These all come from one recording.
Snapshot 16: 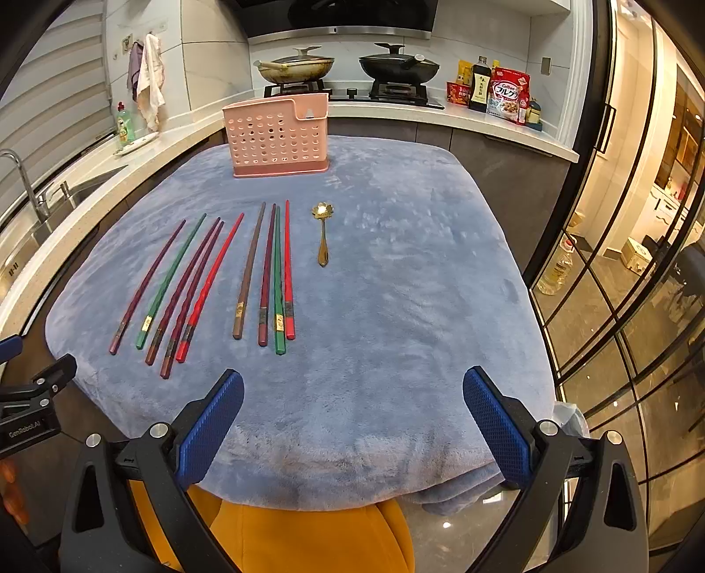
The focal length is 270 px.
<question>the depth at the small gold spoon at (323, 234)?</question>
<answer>33.2cm</answer>
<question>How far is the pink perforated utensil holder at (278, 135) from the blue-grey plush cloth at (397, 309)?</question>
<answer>36.3cm</answer>
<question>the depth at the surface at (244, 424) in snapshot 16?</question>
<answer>18.1cm</answer>
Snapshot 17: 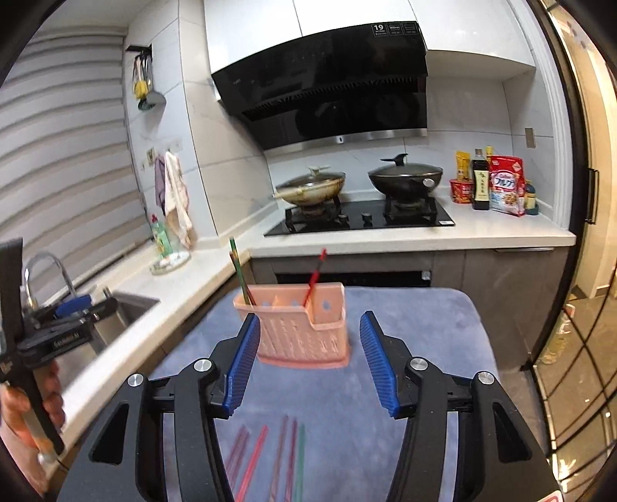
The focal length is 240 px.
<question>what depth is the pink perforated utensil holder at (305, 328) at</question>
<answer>37.7cm</answer>
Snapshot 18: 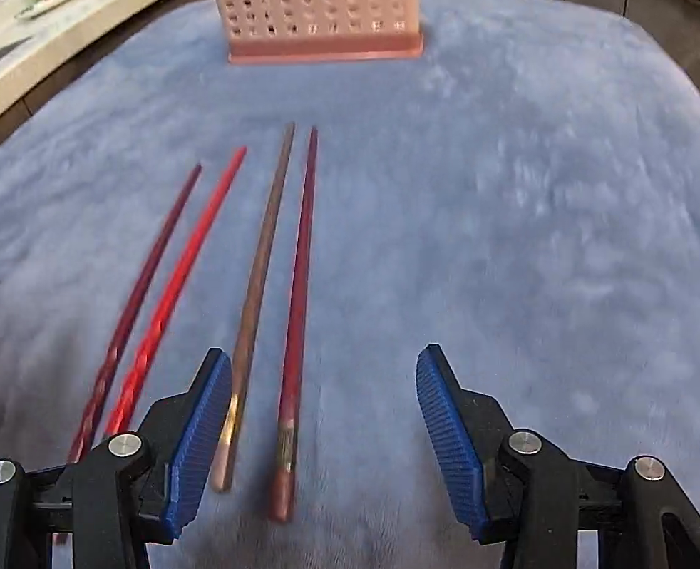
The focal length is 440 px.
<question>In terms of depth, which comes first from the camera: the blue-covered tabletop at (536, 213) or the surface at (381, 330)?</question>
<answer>the surface at (381, 330)</answer>
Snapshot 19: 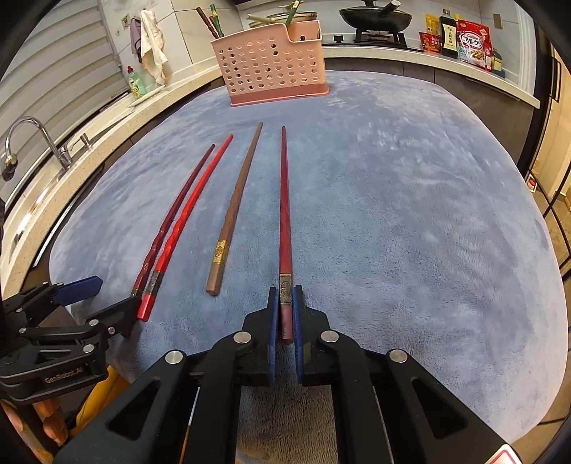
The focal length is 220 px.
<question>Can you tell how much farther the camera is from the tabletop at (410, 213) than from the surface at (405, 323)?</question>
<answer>4.1cm</answer>
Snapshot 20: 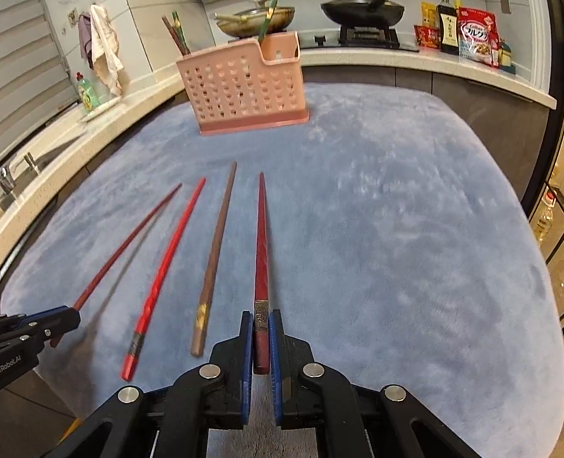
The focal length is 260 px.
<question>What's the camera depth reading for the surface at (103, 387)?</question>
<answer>14.0cm</answer>
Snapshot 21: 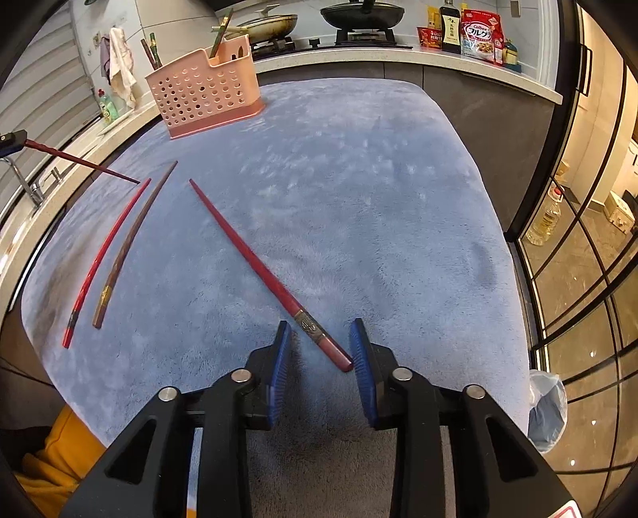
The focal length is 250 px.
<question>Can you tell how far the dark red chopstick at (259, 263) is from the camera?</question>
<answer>15.4cm</answer>
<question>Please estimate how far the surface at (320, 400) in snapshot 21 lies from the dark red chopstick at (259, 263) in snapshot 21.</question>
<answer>9.1cm</answer>
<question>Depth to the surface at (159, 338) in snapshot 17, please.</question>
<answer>50.7cm</answer>
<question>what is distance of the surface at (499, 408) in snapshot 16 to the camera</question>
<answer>7.8cm</answer>
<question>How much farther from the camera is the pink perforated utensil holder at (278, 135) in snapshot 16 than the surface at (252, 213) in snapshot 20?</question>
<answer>14.5cm</answer>
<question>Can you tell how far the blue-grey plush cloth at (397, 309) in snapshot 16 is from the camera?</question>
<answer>25.9cm</answer>
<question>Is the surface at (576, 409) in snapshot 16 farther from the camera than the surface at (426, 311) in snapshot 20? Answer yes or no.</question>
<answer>yes</answer>
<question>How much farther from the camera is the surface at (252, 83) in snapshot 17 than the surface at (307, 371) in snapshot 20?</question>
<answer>73.0cm</answer>
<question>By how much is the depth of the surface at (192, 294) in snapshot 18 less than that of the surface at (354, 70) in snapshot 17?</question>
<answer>48.7cm</answer>
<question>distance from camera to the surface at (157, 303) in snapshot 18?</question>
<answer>21.0cm</answer>
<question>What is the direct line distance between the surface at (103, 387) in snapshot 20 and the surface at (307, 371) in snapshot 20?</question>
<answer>17.8cm</answer>
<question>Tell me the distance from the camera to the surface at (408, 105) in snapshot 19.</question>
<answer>26.2cm</answer>
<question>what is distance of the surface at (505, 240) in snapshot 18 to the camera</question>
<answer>21.6cm</answer>
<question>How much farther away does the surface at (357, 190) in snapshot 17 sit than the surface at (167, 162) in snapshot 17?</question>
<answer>43.8cm</answer>
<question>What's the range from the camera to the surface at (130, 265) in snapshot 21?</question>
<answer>17.4cm</answer>
